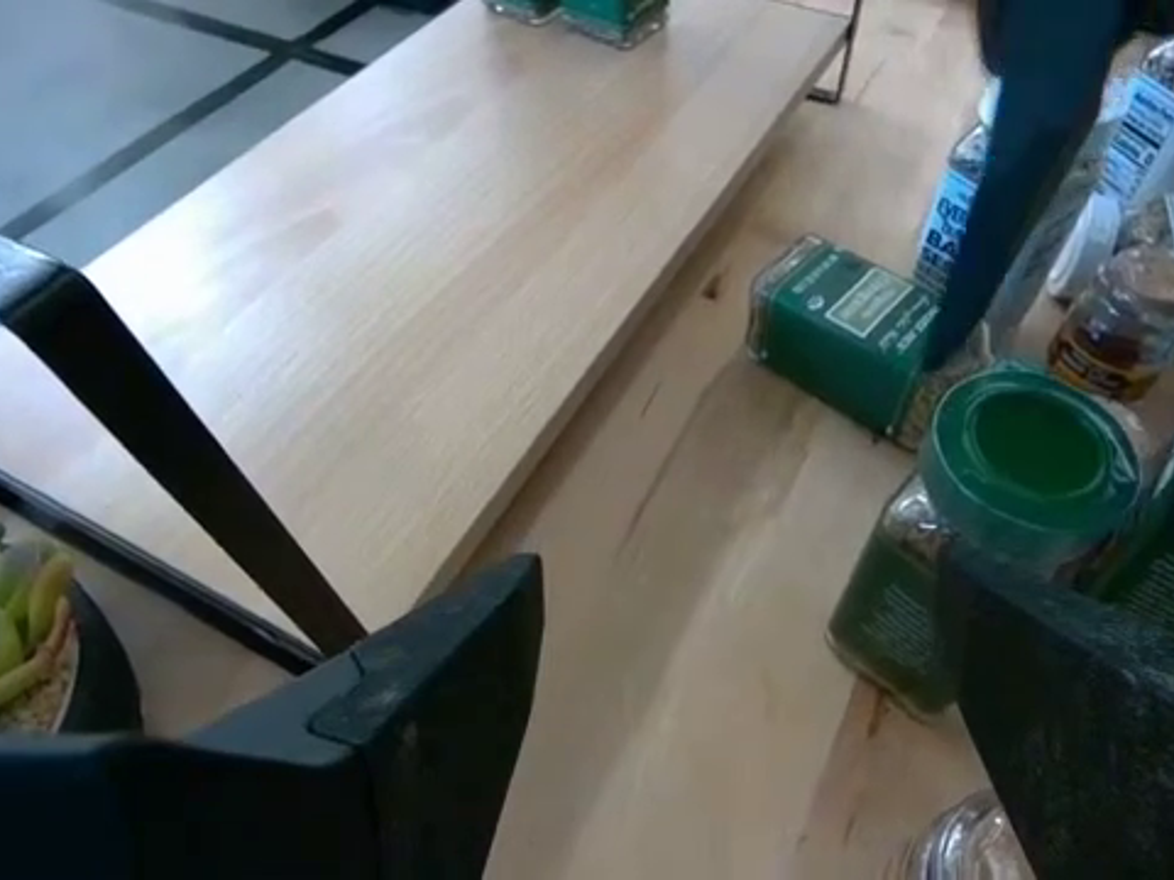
To pick up the green box at pixel (x=847, y=331), how wide is it across? 6.7 cm
